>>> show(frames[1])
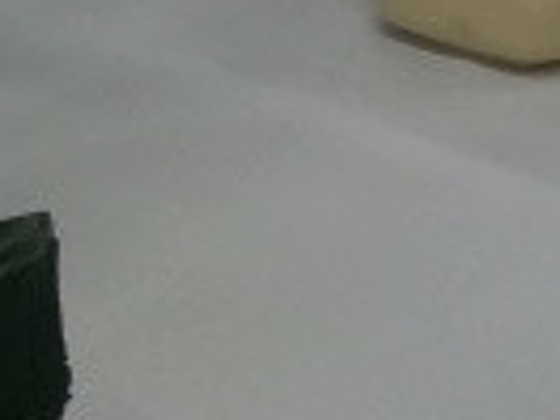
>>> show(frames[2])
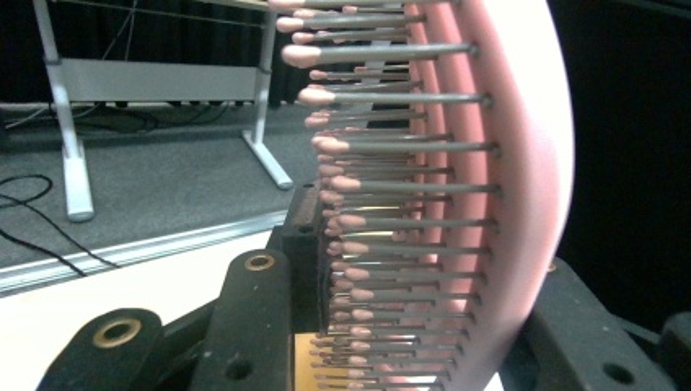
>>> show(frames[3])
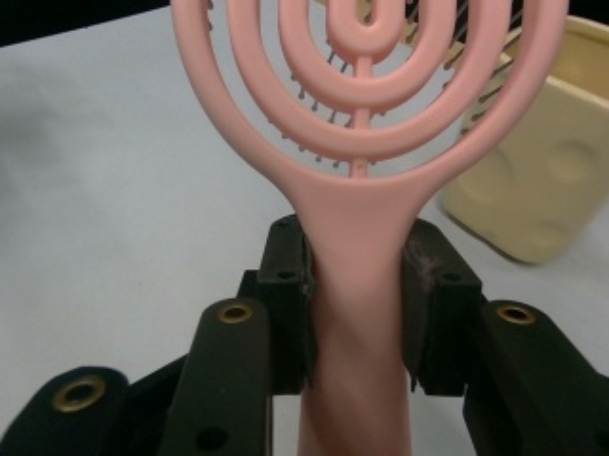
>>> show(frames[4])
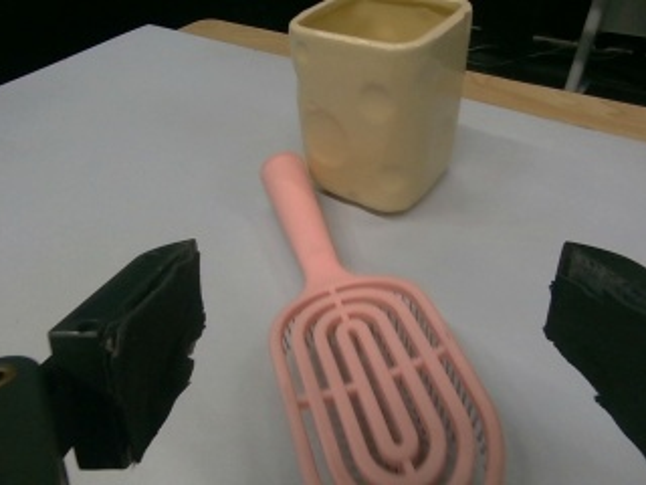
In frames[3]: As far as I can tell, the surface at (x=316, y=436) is 9.2 cm from the camera.
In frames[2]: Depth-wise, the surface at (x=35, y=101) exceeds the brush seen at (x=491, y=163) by 137.9 cm.
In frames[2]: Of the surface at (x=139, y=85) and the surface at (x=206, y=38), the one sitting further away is the surface at (x=206, y=38).
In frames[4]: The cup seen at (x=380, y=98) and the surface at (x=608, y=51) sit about 205.0 cm from each other.
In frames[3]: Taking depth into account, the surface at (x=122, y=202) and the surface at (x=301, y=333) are 24.0 cm apart.
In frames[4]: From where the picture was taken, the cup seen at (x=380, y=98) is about 22.4 cm away.
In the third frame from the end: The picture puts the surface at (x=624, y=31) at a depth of 82.3 cm.
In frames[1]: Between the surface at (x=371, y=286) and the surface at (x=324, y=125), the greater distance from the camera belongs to the surface at (x=324, y=125).
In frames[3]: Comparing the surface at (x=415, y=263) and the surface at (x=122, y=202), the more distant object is the surface at (x=122, y=202).
